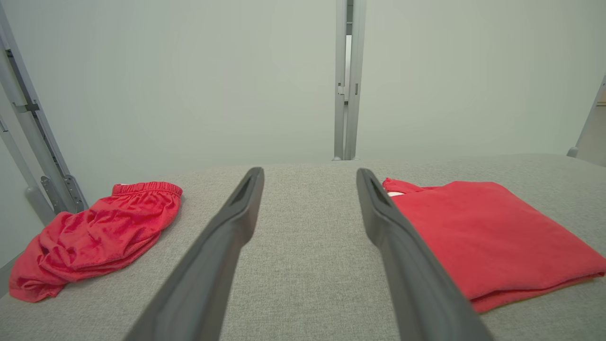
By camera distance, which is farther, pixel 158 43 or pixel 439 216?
pixel 158 43

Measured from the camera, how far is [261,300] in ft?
0.749

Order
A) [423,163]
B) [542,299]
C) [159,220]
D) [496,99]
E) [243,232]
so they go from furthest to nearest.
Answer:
[496,99]
[423,163]
[159,220]
[542,299]
[243,232]

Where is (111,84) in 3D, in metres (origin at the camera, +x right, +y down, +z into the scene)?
(-0.614, -0.252, 0.717)

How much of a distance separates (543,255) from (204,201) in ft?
1.475

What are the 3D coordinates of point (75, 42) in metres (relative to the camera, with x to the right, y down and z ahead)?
(-0.690, -0.365, 0.659)

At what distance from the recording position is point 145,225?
312mm

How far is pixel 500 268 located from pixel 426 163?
303 mm

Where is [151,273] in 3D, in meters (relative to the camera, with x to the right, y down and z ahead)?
(-0.174, 0.128, 0.260)

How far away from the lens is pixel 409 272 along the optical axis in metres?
0.066

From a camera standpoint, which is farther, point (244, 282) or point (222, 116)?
point (222, 116)

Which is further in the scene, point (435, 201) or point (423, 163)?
point (423, 163)

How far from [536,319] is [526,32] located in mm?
902

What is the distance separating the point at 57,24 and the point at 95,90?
0.207 metres

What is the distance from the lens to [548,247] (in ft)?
0.777

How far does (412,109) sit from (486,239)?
24.89 inches

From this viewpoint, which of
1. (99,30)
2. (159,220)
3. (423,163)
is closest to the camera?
(159,220)

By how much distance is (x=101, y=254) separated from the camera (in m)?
0.256

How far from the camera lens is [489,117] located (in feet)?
2.663

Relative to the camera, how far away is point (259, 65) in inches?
28.33

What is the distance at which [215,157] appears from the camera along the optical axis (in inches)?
33.04

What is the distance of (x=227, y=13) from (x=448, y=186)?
0.713m

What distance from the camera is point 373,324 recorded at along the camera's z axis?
20.5cm
